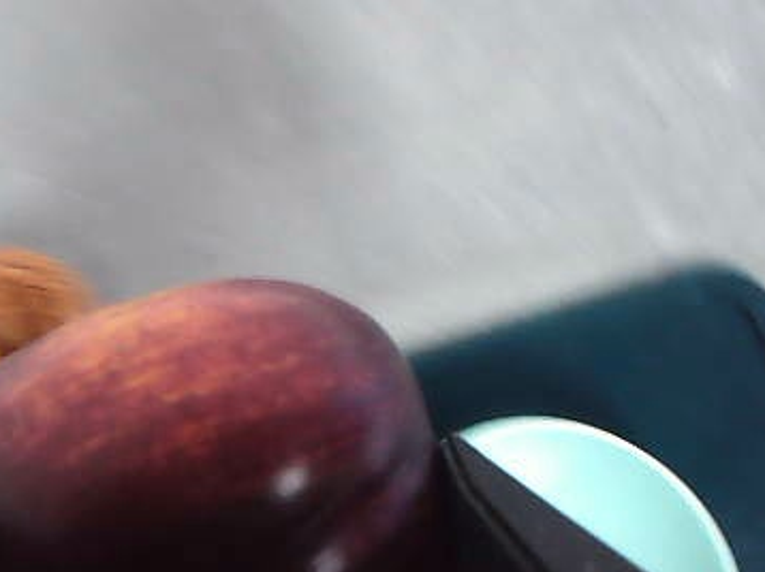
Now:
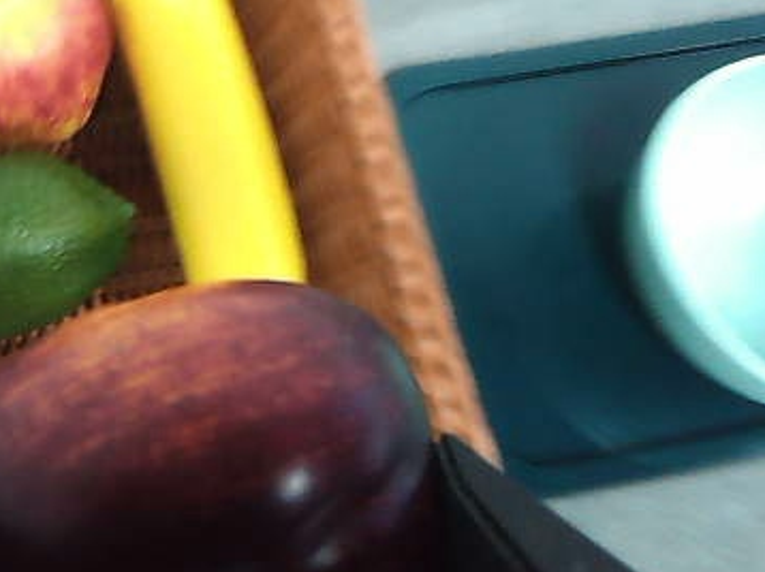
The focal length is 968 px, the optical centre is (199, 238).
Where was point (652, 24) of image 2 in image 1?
[430, 333]
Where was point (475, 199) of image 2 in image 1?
hidden
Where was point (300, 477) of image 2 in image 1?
moved
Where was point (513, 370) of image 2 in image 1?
out of view
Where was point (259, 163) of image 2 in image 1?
out of view
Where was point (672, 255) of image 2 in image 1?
out of view
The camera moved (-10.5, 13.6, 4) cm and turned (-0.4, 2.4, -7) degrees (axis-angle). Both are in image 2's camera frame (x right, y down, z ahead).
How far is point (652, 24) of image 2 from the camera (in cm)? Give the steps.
In image 1: (430, 333)
Lens distortion: small
Corrected for the turn = (430, 333) rotated by (0.4, -2.4, 7) degrees = (375, 350)
Shift in y = 350 − 24 = 326 px
Pixels from centre = 350 − 238 = 112 px
Depth = (focal length × move down − pixels from centre × move ahead) ÷ shift = (968 × 13.6 − 112 × 4) ÷ 326 = (13164.8 − 448) ÷ 326 = 12716.8 ÷ 326 = 39.0 cm
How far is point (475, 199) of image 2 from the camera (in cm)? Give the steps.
In image 1: hidden, so can't triangulate
Estimated depth ≈ 35.9 cm
